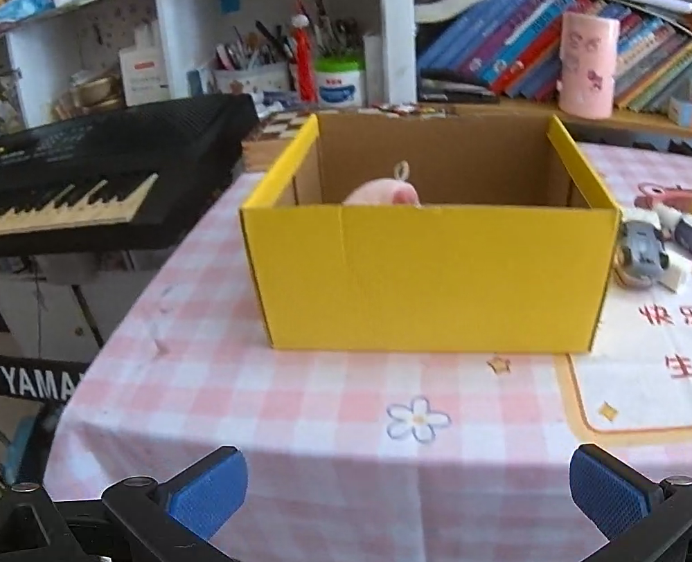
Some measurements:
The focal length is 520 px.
**If I drew a straight line from the black keyboard at x=40, y=180 to the grey toy car at x=640, y=257, how long would it be?
Options: 839 mm | 549 mm**
839 mm

**Give the depth of the yellow cardboard box at x=432, y=270 relative to the camera.
Options: 681 mm | 327 mm | 2958 mm | 1420 mm**
327 mm

**Please estimate how far point x=119, y=466 lies from the yellow cardboard box at x=432, y=270.
Options: 275 mm | 146 mm**
275 mm

